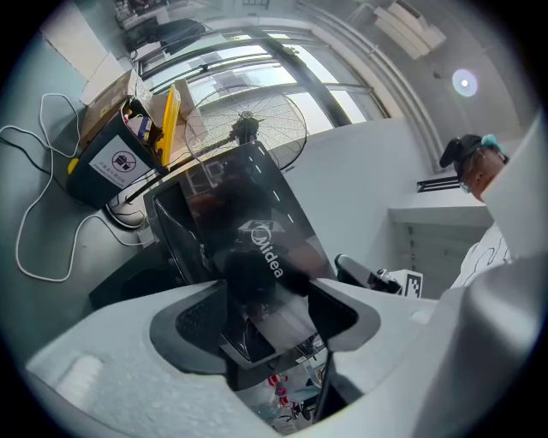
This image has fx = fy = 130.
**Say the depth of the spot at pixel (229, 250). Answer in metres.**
0.094 metres

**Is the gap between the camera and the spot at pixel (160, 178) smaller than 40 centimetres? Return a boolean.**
False

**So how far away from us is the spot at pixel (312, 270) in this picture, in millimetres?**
96 millimetres

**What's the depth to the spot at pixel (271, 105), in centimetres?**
143.7 centimetres

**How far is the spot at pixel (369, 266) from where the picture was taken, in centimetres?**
130.9 centimetres

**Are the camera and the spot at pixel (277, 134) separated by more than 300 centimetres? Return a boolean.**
False

